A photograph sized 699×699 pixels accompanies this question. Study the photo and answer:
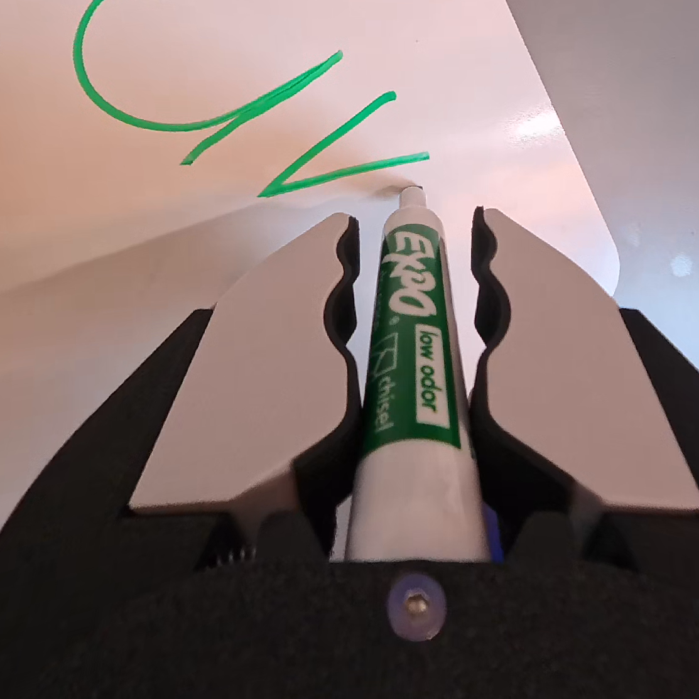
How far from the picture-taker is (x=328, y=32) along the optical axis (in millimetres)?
133

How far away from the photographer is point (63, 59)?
0.434 feet

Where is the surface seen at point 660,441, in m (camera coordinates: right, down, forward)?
(0.043, 0.012, 0.068)

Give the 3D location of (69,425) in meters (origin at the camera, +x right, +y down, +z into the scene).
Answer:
(-0.083, 0.018, 0.176)

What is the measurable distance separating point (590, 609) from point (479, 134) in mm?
137

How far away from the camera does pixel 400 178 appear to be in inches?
6.02

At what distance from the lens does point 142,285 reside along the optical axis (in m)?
0.16

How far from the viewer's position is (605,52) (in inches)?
5.56

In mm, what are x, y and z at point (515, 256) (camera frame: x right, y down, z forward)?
(36, -21, 102)

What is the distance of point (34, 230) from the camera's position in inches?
5.93

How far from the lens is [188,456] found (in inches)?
2.97

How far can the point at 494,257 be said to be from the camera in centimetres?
10.3

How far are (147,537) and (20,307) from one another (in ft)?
0.39

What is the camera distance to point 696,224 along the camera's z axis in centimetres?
17.0
